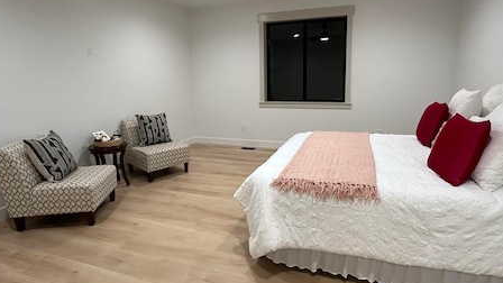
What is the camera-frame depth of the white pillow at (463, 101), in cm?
249.8
